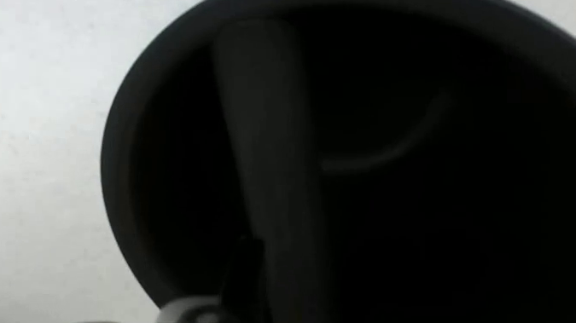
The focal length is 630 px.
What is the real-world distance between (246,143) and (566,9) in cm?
21.2

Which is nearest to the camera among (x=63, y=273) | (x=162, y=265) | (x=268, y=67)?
(x=268, y=67)

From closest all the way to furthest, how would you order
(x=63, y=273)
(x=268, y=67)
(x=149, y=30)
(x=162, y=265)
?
(x=268, y=67) → (x=162, y=265) → (x=149, y=30) → (x=63, y=273)

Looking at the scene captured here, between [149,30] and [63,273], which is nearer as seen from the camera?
[149,30]

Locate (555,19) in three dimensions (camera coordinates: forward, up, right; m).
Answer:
(0.318, 0.073, 0.137)

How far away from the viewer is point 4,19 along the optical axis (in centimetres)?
32.8

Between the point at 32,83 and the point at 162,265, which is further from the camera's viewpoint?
the point at 32,83

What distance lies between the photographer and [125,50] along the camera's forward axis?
335mm

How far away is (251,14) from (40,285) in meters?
0.324

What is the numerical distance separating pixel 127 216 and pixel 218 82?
62mm

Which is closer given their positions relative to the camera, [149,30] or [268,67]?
[268,67]

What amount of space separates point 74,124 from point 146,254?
160mm

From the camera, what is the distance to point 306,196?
0.647ft

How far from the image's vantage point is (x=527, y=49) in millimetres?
148

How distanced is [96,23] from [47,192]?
11.5 cm

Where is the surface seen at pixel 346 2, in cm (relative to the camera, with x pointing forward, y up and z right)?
(15.5, 3.9, 1.4)

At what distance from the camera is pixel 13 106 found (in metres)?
0.354

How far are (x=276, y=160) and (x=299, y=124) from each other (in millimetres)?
13

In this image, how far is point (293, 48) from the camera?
0.178 meters

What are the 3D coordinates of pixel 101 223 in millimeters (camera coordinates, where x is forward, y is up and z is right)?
(394, -39, -115)

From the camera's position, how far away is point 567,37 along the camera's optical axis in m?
0.144

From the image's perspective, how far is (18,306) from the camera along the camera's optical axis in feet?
1.423

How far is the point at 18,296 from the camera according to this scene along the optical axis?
42.8 centimetres
